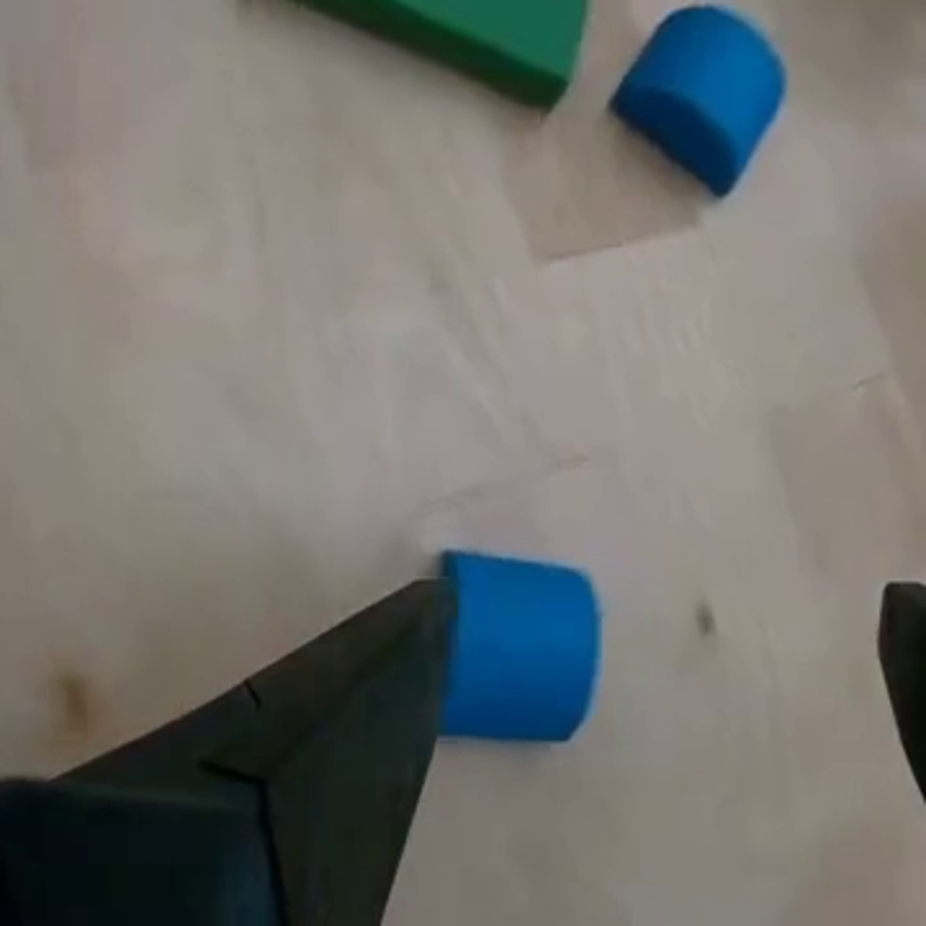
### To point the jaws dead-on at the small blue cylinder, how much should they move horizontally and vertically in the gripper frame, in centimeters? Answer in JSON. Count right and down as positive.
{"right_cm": -2.2, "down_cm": 3.2}

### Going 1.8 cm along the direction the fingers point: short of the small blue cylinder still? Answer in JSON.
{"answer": true}

